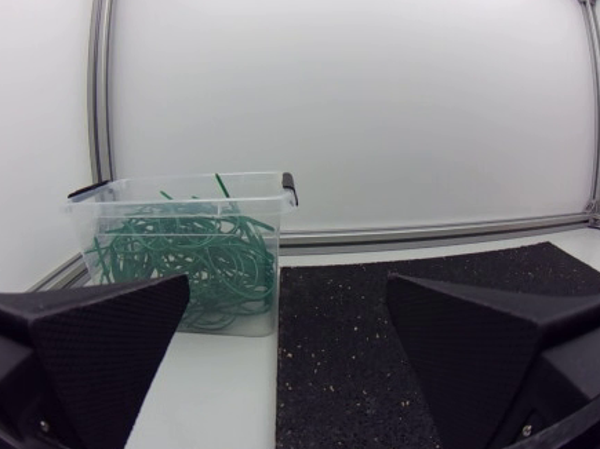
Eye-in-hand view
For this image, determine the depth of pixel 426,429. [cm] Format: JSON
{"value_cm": 20.6}
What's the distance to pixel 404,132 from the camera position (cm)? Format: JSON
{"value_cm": 60.0}
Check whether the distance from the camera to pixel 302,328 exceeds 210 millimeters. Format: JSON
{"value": true}
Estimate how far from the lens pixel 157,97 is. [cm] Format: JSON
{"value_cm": 55.0}
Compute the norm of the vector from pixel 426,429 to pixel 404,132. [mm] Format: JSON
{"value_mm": 545}
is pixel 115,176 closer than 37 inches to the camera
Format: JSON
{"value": true}
